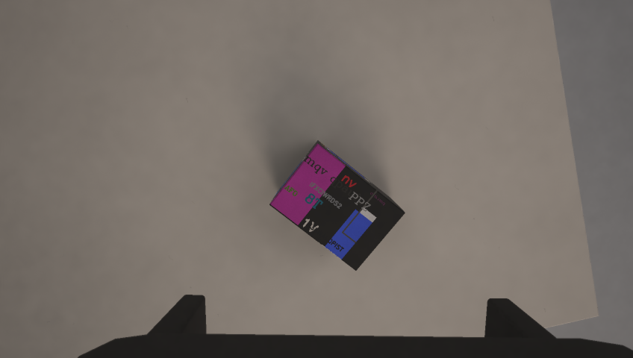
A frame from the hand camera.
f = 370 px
Of the spot at [54, 86] and the spot at [605, 159], the shallower in depth is the spot at [54, 86].
Measured from the camera, the box near [337, 206] is 23.6 centimeters away.
Going straight from the box near [337, 206] to the spot at [178, 200] covers 13.1 centimeters.
The depth of the spot at [631, 97] is 113.5 centimeters.
Measured from the camera, the spot at [354, 31] is 26.6 centimeters away.
The spot at [54, 86] lies at a distance from the spot at [594, 334] of about 161.8 centimeters.
